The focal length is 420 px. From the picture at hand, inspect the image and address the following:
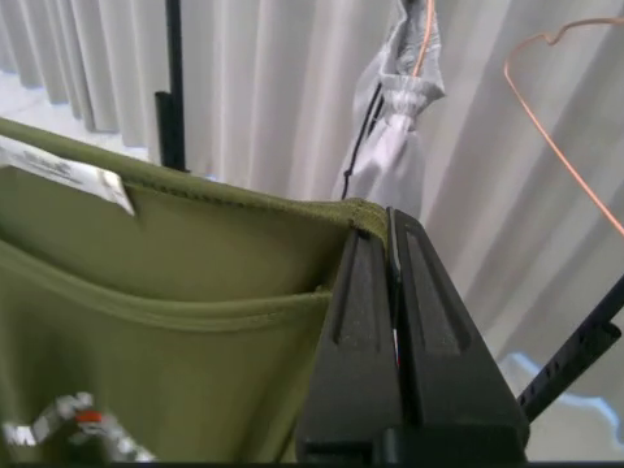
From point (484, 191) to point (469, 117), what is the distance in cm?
20.0

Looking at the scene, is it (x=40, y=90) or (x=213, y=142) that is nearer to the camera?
(x=213, y=142)

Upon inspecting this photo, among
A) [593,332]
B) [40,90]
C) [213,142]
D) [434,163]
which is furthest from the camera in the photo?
[40,90]

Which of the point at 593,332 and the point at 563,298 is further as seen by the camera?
the point at 563,298

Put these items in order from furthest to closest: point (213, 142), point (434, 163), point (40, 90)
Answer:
point (40, 90)
point (213, 142)
point (434, 163)

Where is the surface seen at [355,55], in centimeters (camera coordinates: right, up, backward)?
(11.5, 47.9, -111.6)

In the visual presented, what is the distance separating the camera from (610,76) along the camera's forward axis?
2.610 ft

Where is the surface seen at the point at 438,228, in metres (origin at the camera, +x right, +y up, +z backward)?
(0.360, 0.018, -1.180)

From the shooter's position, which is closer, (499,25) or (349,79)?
(499,25)

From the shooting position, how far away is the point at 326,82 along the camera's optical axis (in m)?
1.203

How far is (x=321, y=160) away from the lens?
1.341 meters

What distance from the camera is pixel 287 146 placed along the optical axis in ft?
4.658

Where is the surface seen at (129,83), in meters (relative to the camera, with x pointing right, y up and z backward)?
(-0.697, 0.576, -1.663)

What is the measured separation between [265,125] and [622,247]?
1.040 m

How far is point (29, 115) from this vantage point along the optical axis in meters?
1.948

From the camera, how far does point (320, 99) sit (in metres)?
1.246

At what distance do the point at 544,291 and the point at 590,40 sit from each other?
24.52 inches

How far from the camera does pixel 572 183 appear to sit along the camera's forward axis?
0.922 meters

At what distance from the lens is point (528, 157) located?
0.957 m

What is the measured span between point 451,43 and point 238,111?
0.747 metres

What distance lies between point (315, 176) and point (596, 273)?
85.1 centimetres

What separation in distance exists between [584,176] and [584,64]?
0.790 ft

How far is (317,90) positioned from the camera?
1.238m
